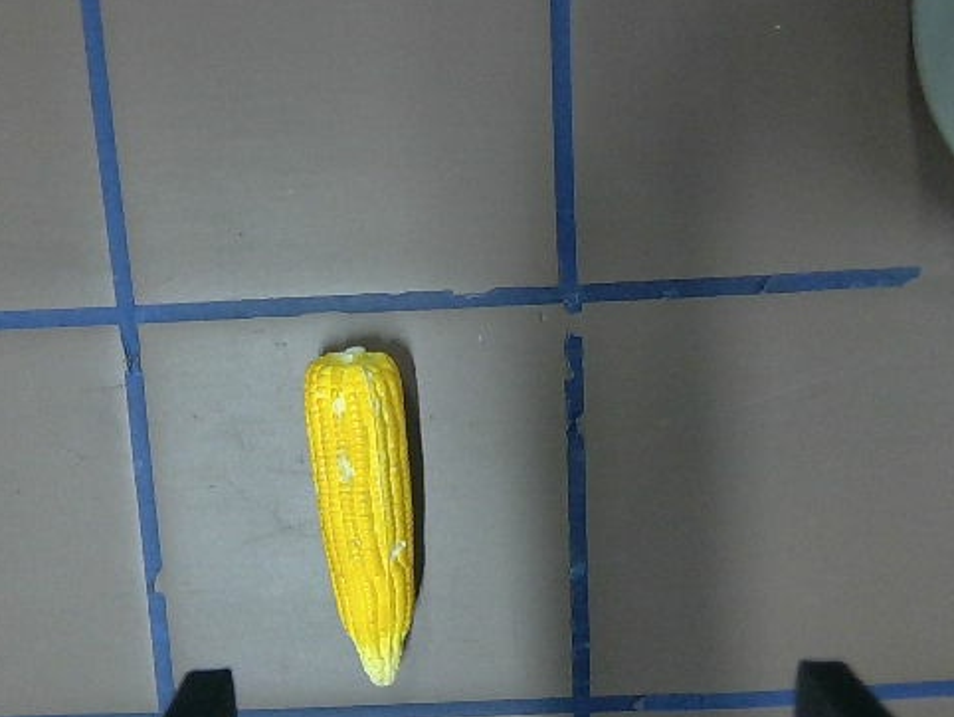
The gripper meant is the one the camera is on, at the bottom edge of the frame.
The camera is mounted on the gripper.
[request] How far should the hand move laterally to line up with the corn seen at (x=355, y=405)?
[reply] Left: 5.3 centimetres
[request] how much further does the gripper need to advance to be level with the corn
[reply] 29.5 centimetres
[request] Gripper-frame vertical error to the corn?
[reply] Up: 0.3 centimetres
